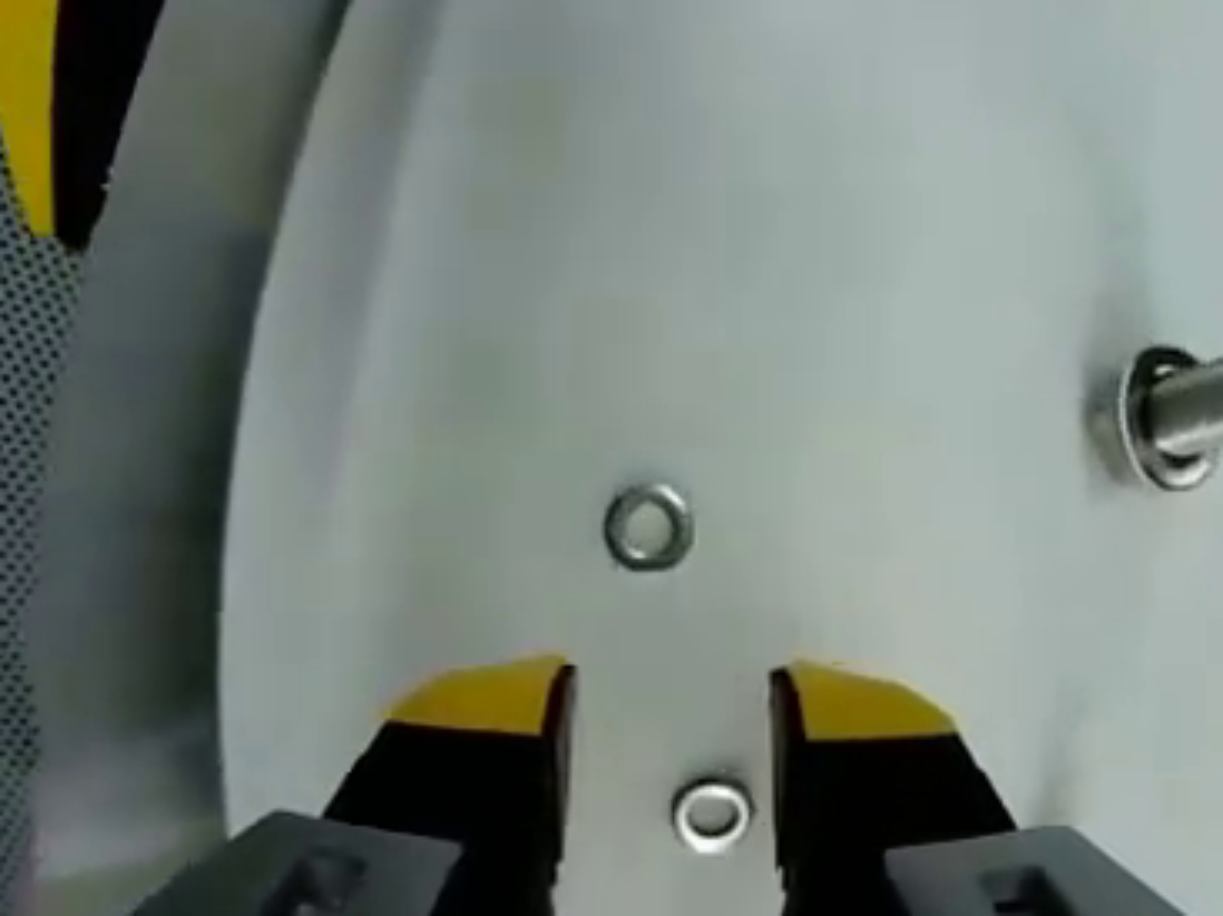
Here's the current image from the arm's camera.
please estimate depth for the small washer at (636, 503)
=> 155 millimeters
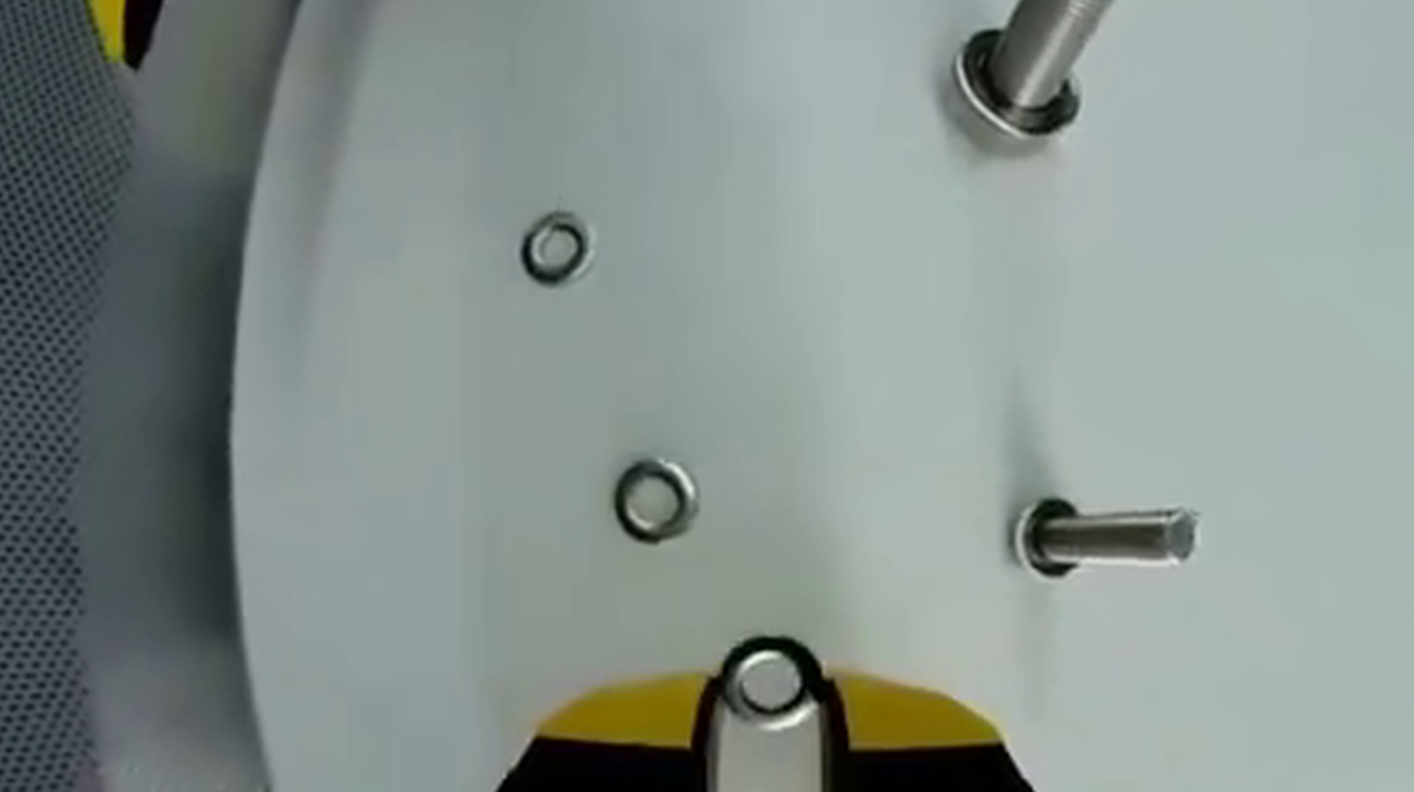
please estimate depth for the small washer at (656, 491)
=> 159 millimeters
